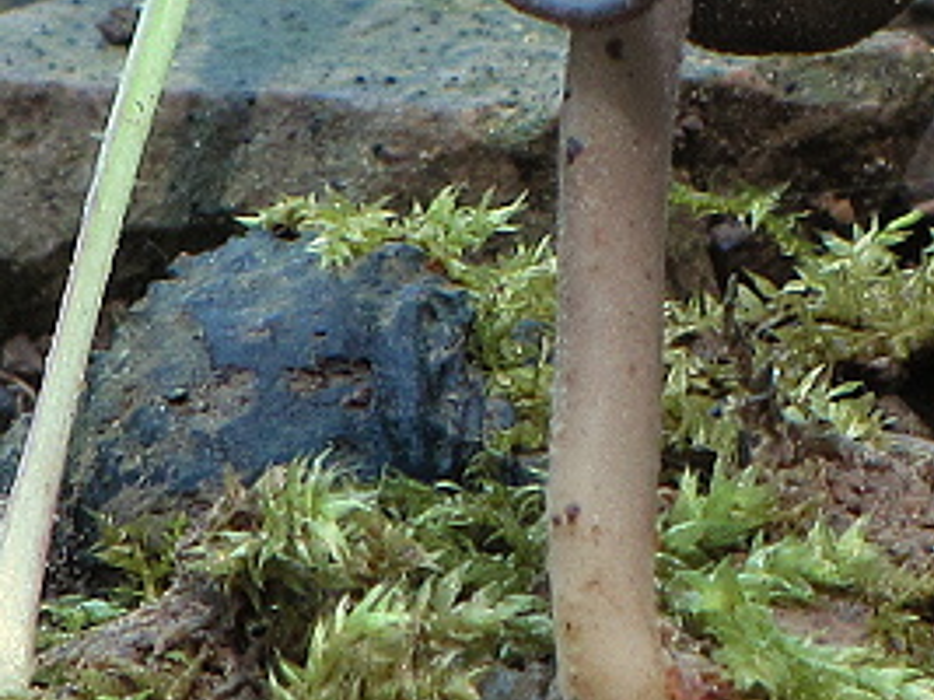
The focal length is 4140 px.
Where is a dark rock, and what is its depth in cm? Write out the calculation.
Location: (278, 376)
Endpoints: (82, 418), (470, 337)
Span in the image = √((470 - 82)² + (418 - 337)²) = 396 px
Actual span ≈ 1.4 cm
Distance from the camera = focal length · actual span / span in the image = 4140 · 1.4 / 396 = 14.6 cm
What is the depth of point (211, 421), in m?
0.150
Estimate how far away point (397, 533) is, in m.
0.142
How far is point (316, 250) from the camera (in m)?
0.155
